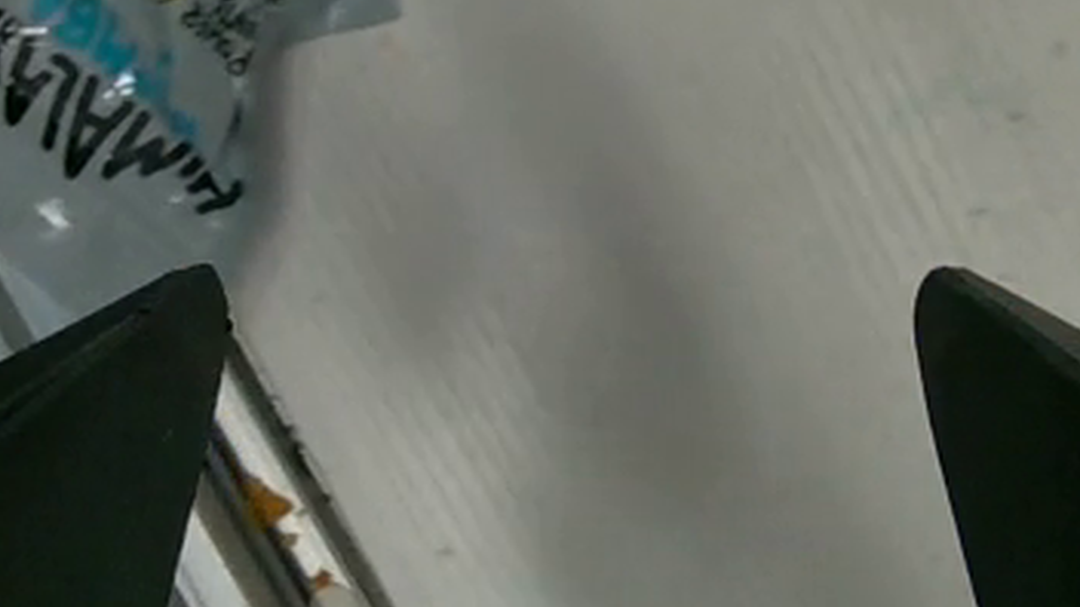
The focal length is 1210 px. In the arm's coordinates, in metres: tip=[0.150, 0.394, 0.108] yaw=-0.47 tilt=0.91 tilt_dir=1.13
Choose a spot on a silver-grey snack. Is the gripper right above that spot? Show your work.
Silver-grey snack: pixel (59, 87)
Going straight down, the gripper lands at: (594, 258)
Error right in the image ≈ -0.105 m
Error up in the image ≈ 0.034 m
Image right, in the arm's axes = (cos(yaw), sin(yaw)) = (cos(-0.47), sin(-0.47)) = (0.892, -0.453)
Image up, in the arm's axes = (-sin(yaw), cos(yaw)) = (0.453, 0.892)
Move = error right × image right + error up × image up = -0.105 × (0.892, -0.453) + 0.034 × (0.453, 0.892) = (-0.078, 0.078) m
New position = tip + move = (0.150, 0.394) + (-0.078, 0.078) = (0.072, 0.472) m
Length of the move = √((-0.078)² + 0.078²) = 0.110 m
Lined up (within 0.02 m)? 0.110 ≥ 0.02, so no
